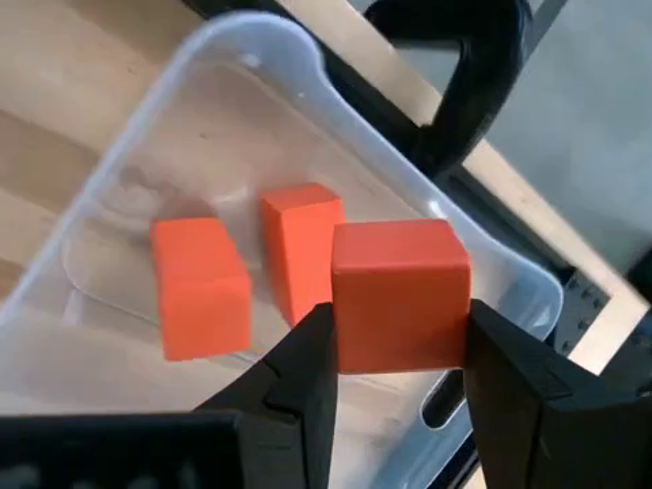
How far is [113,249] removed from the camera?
0.645 ft

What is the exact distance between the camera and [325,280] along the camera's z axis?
195 mm

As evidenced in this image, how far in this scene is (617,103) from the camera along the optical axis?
1489mm

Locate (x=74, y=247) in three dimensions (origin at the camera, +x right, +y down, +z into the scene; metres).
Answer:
(-0.105, 0.002, 0.190)

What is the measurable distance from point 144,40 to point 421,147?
125 mm

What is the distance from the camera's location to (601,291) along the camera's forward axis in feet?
1.033

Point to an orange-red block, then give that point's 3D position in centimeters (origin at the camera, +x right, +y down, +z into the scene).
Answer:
(400,292), at (1.6, 1.0, 9.3)

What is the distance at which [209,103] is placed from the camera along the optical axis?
0.619 feet

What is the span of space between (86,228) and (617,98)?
1.791 metres

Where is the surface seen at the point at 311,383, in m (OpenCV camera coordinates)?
(-0.002, 0.021, 0.067)

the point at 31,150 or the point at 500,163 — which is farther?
the point at 500,163

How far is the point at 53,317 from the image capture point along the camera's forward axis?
198 millimetres

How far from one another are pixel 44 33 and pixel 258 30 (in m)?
0.075

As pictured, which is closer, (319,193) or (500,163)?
(319,193)

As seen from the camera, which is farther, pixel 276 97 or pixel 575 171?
pixel 575 171

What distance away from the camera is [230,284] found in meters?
0.151

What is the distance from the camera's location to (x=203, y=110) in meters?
0.189

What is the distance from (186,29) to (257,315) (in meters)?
0.138
